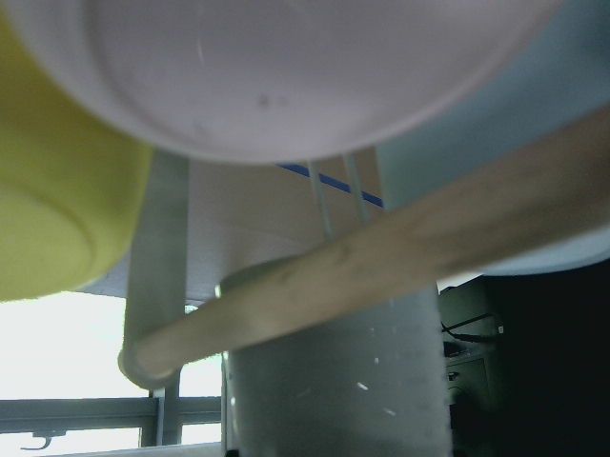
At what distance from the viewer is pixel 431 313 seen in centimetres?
11.9

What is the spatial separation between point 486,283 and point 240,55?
0.555 meters

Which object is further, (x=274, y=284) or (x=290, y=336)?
(x=290, y=336)

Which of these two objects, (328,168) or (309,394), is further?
(328,168)

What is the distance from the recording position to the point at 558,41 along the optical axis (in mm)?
86

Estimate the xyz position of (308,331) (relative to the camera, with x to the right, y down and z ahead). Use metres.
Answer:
(0.001, 0.025, 0.107)

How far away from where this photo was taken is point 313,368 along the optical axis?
0.350 ft

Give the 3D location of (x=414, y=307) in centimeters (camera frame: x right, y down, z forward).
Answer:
(2.8, 2.1, 11.4)

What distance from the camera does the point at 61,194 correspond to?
0.065 metres

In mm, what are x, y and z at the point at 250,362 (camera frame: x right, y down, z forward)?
(-14, 35, 114)

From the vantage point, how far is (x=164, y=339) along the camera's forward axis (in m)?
0.117

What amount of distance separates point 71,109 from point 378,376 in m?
0.086

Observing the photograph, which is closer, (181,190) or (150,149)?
(150,149)

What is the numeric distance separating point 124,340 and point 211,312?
46mm

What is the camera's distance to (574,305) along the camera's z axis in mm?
431

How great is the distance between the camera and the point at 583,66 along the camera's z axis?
8.5 cm

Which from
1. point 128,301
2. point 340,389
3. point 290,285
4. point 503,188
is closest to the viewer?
point 503,188

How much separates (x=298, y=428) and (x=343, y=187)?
11.54 inches

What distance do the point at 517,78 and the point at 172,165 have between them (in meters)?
0.122

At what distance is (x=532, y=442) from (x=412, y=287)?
481 millimetres

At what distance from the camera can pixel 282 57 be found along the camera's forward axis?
4.4 cm

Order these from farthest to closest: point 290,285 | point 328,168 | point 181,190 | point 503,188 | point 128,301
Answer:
point 328,168
point 181,190
point 128,301
point 290,285
point 503,188

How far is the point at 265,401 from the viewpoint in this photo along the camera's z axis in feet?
0.366
